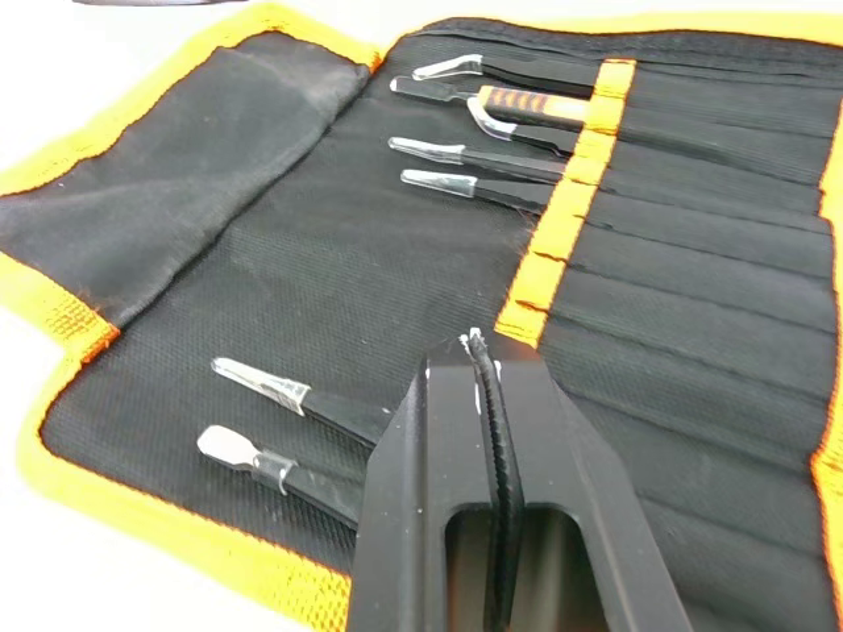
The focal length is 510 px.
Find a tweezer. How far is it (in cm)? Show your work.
Pixel: (572, 79)
Endpoints: (433, 63), (594, 80)
Size in the image = √((594 − 433)² + (80 − 63)²) = 162 px
Actual size ≈ 6.0 cm
Distance from the camera = focal length × actual size ÷ size in the image = 510 × 6.0 ÷ 162 = 18.9 cm
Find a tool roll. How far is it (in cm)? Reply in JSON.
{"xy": [246, 227], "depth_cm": 14.9}
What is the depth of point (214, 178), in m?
0.156
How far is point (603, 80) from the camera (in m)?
0.170
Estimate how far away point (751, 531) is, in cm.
9.1
